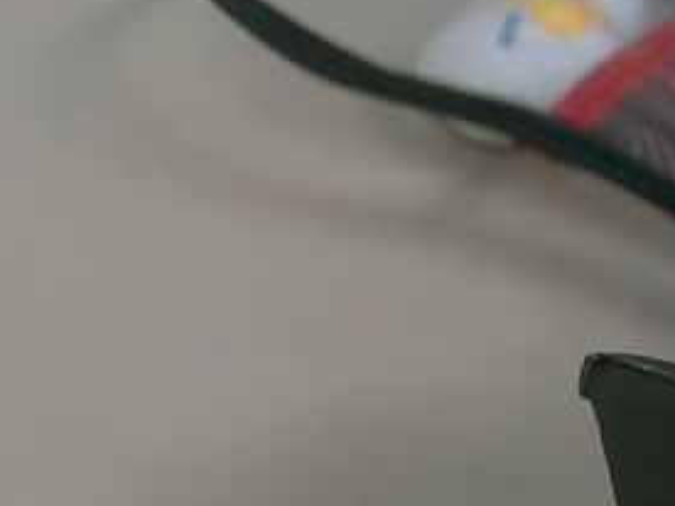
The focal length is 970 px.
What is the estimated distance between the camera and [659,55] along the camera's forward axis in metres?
0.282

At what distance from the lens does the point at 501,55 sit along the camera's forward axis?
0.909 feet

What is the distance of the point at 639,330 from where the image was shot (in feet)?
0.781

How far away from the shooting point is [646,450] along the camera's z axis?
9.6cm

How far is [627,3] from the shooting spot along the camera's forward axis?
0.295m
